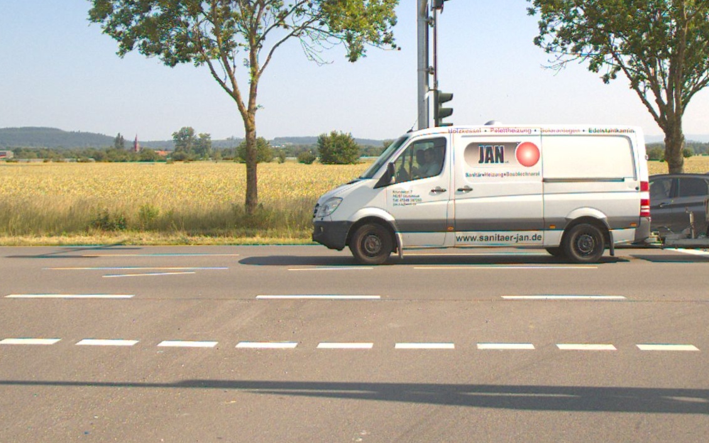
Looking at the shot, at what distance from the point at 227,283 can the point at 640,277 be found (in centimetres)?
585

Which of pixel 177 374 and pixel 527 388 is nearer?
pixel 527 388

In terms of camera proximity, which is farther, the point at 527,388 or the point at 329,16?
the point at 329,16

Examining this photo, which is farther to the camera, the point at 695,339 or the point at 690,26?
the point at 690,26

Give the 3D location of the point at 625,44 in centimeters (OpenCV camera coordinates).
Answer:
(875, -543, 3215)

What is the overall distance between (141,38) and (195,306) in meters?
25.2

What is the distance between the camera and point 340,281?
14.2 metres

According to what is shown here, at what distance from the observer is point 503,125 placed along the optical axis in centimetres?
1718

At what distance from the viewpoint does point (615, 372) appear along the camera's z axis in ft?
24.9

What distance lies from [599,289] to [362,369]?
594cm

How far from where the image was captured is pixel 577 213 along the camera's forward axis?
1712cm

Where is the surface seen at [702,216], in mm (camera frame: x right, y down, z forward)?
(6273, -74, 18003)

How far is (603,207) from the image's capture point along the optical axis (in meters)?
17.1

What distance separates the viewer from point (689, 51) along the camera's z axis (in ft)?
103

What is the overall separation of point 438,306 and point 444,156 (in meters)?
6.25

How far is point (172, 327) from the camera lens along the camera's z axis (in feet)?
32.5

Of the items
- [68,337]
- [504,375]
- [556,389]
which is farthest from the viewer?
[68,337]

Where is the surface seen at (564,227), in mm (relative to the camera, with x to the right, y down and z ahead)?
(3552, 101, 17077)

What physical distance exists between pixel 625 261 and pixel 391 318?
8324 mm

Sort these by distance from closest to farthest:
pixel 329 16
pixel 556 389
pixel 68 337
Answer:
pixel 556 389, pixel 68 337, pixel 329 16

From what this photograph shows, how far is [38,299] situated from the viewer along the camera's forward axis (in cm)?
1241

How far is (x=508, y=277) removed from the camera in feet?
48.2

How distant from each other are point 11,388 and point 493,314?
5213 mm
